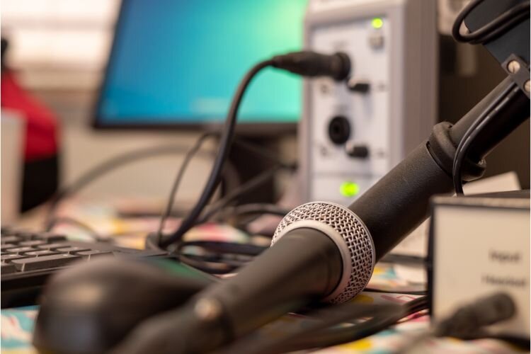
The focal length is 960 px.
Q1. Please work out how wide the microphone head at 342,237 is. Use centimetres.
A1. Roughly 4.9 cm.

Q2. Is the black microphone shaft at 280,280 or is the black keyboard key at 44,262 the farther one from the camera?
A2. The black keyboard key sits farther back.

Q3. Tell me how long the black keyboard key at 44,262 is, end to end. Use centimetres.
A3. Probably 3.7 cm.

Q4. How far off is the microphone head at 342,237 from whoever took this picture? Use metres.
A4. 0.457 m.

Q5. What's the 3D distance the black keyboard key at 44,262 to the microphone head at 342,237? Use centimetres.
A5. About 17.4 cm.

